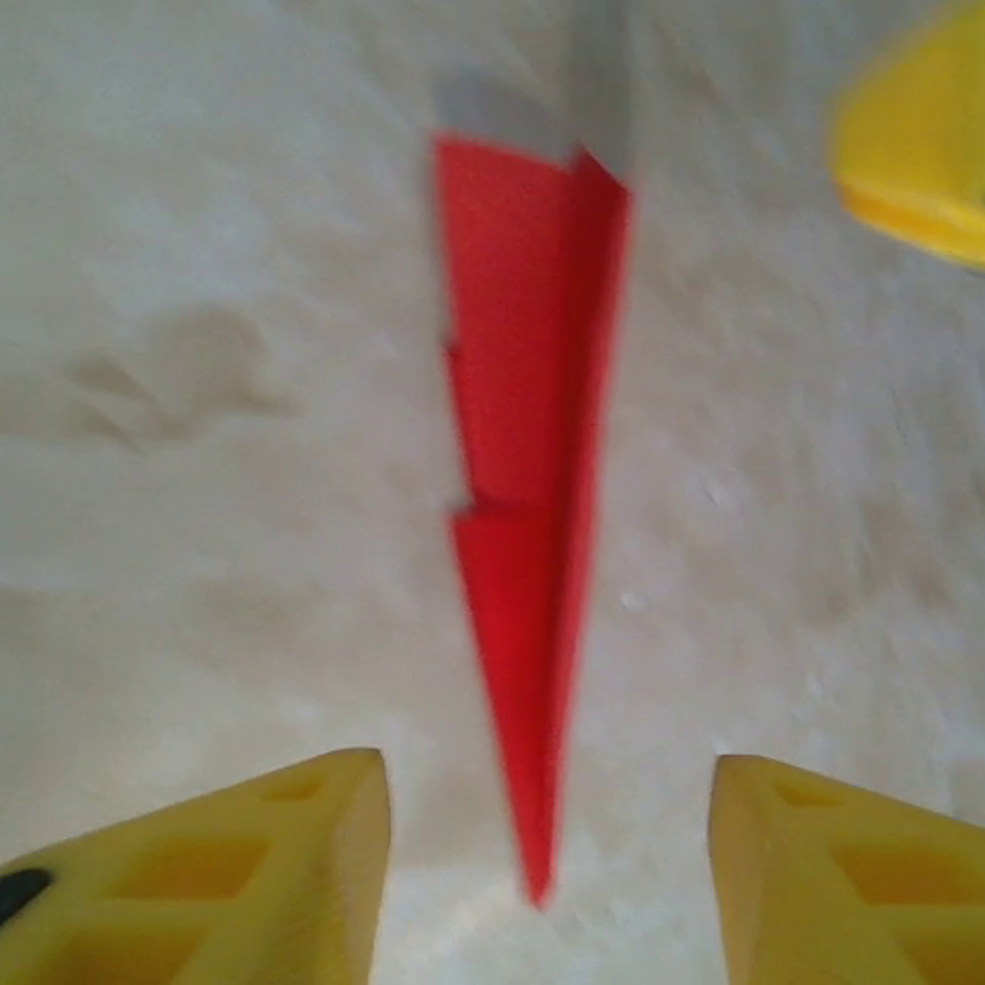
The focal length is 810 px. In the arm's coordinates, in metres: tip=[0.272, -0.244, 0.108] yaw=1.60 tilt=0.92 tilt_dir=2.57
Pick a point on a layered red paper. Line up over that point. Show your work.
Layered red paper: pixel (531, 229)
Going straight down, the gripper lands at: (276, 755)
Gap right in the picture ≈ 0.056 m
Gap up in the picture ≈ 0.141 m
Picture right, in the arm's axes = (cos(yaw), sin(yaw)) = (cos(1.60), sin(1.60)) = (-0.029, 1.000)
Picture up, in the arm's axes = (-sin(yaw), cos(yaw)) = (-1.000, -0.029)
Move = gap right * picture right + gap up * picture up = 0.056 * (-0.029, 1.000) + 0.141 * (-1.000, -0.029) = (-0.143, 0.052) m
Target = tip + move = (0.272, -0.244) + (-0.143, 0.052) = (0.129, -0.192) m
Length of the move = sqrt((-0.143)^2 + 0.052^2) = 0.152 m
Already lined up (within 0.02 m)? 0.152 >= 0.02, so no
